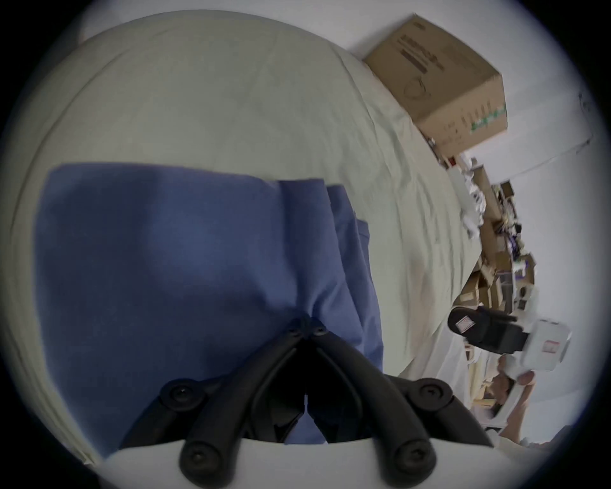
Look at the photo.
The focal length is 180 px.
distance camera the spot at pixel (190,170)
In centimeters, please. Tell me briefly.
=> Approximately 10.7 cm.
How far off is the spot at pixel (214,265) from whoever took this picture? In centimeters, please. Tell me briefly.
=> Somewhere near 10.4 cm.
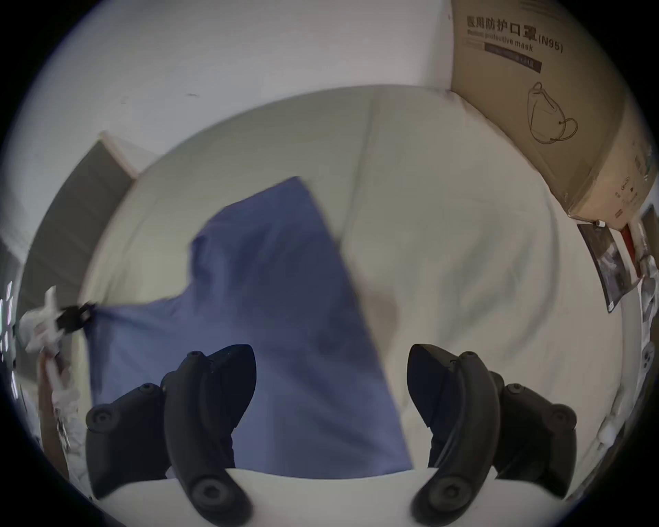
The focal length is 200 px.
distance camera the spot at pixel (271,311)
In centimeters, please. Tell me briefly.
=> Approximately 16.7 cm.
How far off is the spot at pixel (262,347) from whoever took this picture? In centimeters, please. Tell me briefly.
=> Somewhere near 15.3 cm.
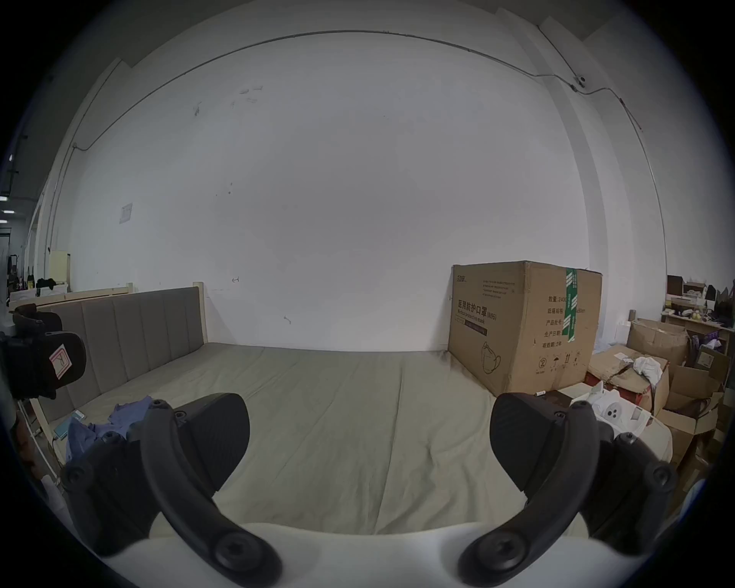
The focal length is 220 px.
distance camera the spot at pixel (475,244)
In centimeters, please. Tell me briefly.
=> Approximately 116.3 cm.
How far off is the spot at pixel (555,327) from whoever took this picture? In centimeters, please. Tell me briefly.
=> Somewhere near 58.9 cm.
